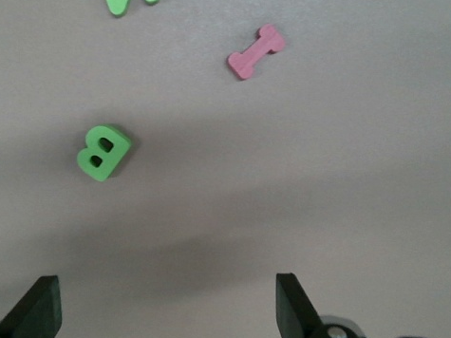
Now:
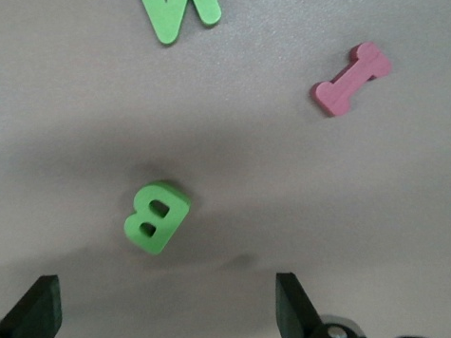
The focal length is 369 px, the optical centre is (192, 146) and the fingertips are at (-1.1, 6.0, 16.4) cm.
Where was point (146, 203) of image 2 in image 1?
[95, 140]
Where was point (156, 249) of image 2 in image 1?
[102, 176]
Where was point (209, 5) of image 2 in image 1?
out of view
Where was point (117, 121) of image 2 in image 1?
[75, 74]
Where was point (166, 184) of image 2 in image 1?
[112, 126]
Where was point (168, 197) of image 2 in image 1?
[113, 136]
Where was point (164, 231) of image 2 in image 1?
[109, 162]
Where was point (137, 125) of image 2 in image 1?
[91, 78]
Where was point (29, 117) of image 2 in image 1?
[3, 67]
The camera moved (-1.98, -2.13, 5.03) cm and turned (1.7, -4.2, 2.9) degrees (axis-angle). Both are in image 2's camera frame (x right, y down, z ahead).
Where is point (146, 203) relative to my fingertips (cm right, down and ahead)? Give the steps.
Same point in image 1: (95, 140)
Lens distortion: small
Without the rotation = (95, 140) rotated by (-1.7, 4.2, -2.9) degrees = (123, 155)
Disparity in y = 155 - 203 = -48 px
Pixels from centre = 155 - 146 = 9 px
Depth = (focal length × move down - pixels from centre × move ahead) / disparity = (369 × (-2.13) - 9 × 5.03) / (-48) = (-785.97 - 45.27) / (-48) = -831.24 / (-48) = 17.3 cm
Right of the camera = (x - centre x) × depth / focal length = (146 - 192) × 17.3 / 369 = -2.2 cm
Down from the camera = (y - centre y) × depth / focal length = (203 - 146) × 17.3 / 369 = 2.7 cm
From the fingertips = (right, down, depth) - fingertips = (-2.2, 2.7, 17.3) - (-1.1, 6.0, 16.4) = (-1.1, -3.3, 0.9) cm
Between the fingers? no
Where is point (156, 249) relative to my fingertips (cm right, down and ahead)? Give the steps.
Same point in image 1: (102, 176)
Lens distortion: small
Without the rotation = (102, 176) rotated by (-1.7, 4.2, -2.9) degrees = (132, 190)
Disparity in y = 190 - 249 = -59 px
Pixels from centre = 190 - 146 = 44 px
Depth = (focal length × move down - pixels from centre × move ahead) / disparity = (369 × (-2.13) - 44 × 5.03) / (-59) = (-785.97 - 221.32) / (-59) = -1007.29 / (-59) = 17.1 cm
Right of the camera = (x - centre x) × depth / focal length = (156 - 192) × 17.1 / 369 = -1.7 cm
Down from the camera = (y - centre y) × depth / focal length = (249 - 146) × 17.1 / 369 = 4.8 cm
From the fingertips = (right, down, depth) - fingertips = (-1.7, 4.8, 17.1) - (-1.1, 6.0, 16.4) = (-0.6, -1.2, 0.7) cm
Between the fingers? maybe
